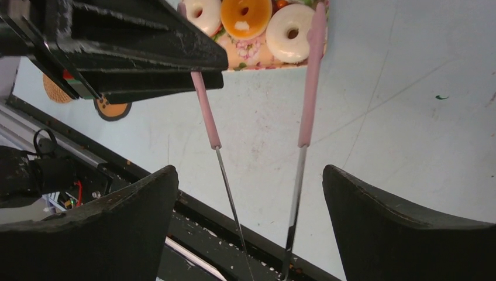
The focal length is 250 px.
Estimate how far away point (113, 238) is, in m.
0.081
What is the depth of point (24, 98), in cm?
52.9
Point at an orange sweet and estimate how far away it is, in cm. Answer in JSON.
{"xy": [245, 14], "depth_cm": 32.4}
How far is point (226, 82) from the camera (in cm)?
37.1
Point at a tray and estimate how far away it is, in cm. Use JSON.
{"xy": [250, 57], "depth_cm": 35.4}
